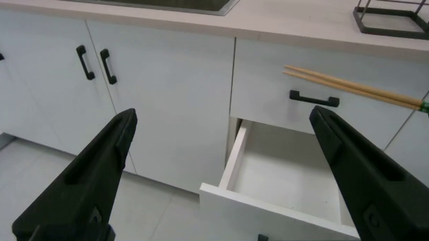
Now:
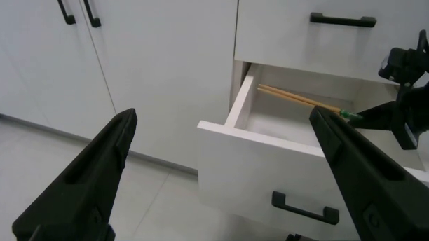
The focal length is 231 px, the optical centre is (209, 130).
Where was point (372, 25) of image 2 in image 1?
[336, 105]
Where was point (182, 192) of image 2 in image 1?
[185, 212]
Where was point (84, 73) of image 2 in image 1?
[100, 114]
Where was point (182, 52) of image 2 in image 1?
[186, 107]
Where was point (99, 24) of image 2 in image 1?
[115, 81]
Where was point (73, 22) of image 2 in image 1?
[93, 77]
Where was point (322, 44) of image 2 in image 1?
[300, 112]
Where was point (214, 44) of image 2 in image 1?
[213, 104]
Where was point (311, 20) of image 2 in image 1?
[290, 97]
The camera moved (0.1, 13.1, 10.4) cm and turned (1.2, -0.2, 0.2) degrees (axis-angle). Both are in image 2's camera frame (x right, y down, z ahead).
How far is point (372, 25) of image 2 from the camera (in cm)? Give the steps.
In image 1: (336, 105)
Lens distortion: small
With the camera's turn undone = (336, 105) rotated by (-1.2, 0.2, -0.2) degrees = (337, 109)
Shift in y = 109 - 25 = 84 px
Pixels from centre = 109 - 130 = -21 px
Depth = (focal length × move down - pixels from centre × move ahead) / shift = (231 × 13.1 - (-21) × 10.4) / 84 = (3026.1 - (-218.4)) / 84 = 3244.5 / 84 = 38.6 cm
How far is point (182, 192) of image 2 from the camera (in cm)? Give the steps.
In image 1: (185, 212)
Lens distortion: small
With the camera's turn undone = (185, 212) rotated by (-1.2, 0.2, -0.2) degrees = (186, 218)
Shift in y = 218 - 192 = 26 px
Pixels from centre = 218 - 130 = 88 px
Depth = (focal length × move down - pixels from centre × move ahead) / shift = (231 × 13.1 - 88 × 10.4) / 26 = (3026.1 - 915.2) / 26 = 2110.9 / 26 = 81.2 cm
